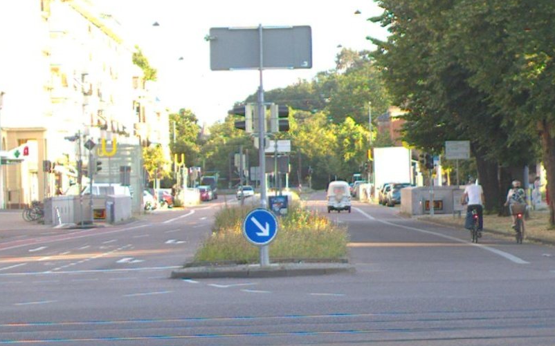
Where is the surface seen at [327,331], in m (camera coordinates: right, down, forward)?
(0.51, 1.61, 24.13)

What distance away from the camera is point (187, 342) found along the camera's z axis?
23275mm

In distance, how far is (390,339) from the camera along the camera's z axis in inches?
898

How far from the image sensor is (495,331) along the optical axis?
23.3 metres

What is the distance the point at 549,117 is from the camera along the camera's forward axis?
7362cm

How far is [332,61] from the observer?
46.2 metres

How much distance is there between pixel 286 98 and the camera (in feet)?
151

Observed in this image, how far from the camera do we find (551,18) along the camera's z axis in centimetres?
6029

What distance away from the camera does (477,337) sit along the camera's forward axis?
74.8ft

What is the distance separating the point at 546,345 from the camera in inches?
842

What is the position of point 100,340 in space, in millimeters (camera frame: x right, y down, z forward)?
(-1785, 1681, 23904)

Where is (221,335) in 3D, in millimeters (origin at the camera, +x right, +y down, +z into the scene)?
(-571, 1641, 24032)
